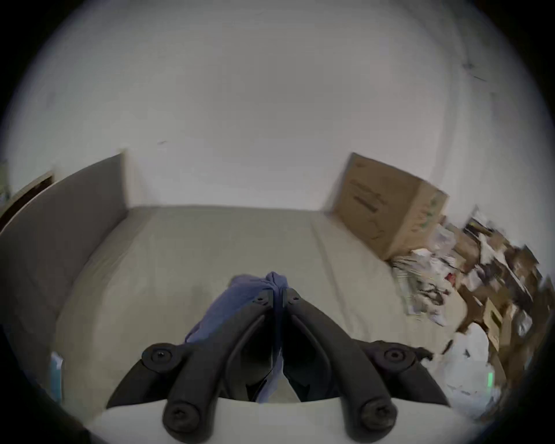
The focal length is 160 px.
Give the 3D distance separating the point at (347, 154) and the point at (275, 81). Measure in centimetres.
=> 69.3
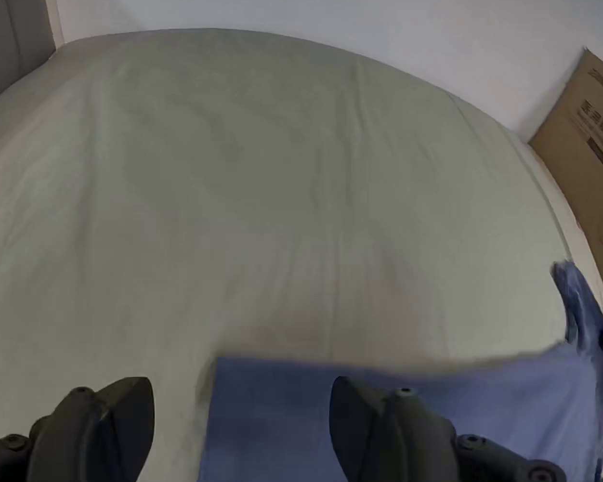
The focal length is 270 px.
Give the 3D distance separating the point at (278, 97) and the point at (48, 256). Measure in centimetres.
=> 30.0
